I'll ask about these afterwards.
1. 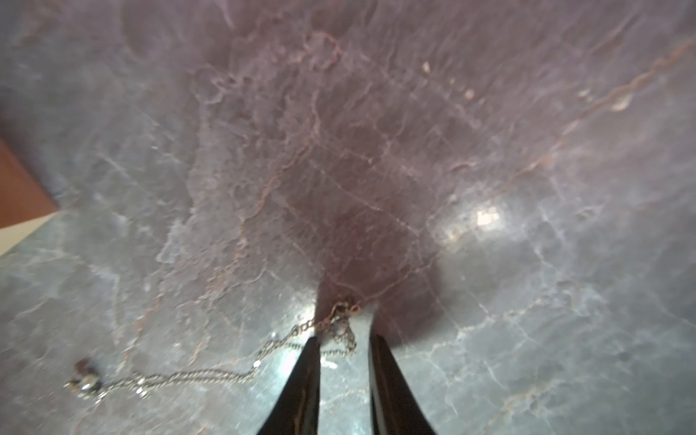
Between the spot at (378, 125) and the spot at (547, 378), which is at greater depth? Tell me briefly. That's the spot at (547, 378).
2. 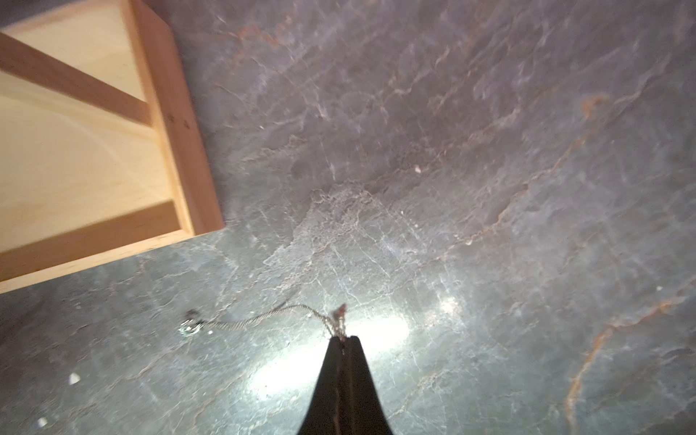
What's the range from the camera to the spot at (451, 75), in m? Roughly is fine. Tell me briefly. Depth: 0.18 m.
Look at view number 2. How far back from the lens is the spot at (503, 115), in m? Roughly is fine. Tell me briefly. About 0.18 m from the camera.
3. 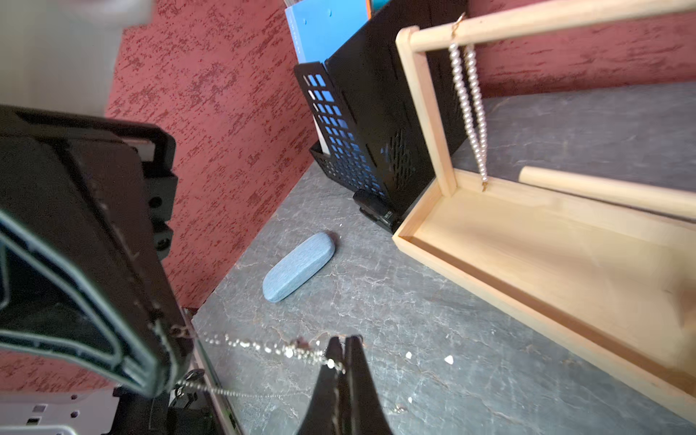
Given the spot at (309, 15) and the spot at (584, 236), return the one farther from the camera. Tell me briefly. Farther: the spot at (309, 15)
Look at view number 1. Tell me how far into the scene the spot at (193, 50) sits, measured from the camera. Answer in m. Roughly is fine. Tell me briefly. Its depth is about 0.07 m.
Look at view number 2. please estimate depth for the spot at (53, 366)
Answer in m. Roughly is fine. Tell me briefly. Approximately 0.21 m.
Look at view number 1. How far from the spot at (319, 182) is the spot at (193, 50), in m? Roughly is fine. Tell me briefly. I'd say 0.05 m.
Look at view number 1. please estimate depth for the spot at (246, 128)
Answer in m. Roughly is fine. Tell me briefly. I'd say 0.08 m.
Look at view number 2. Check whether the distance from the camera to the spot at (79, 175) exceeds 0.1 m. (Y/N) Y
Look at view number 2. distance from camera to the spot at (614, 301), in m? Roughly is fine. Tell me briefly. Its depth is about 0.18 m.
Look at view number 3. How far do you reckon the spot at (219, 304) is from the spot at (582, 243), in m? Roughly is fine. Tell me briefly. I'd say 0.64 m.
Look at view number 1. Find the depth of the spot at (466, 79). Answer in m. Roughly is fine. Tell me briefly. Close to 0.07 m.
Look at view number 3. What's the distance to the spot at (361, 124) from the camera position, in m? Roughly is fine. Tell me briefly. Roughly 0.32 m from the viewpoint.
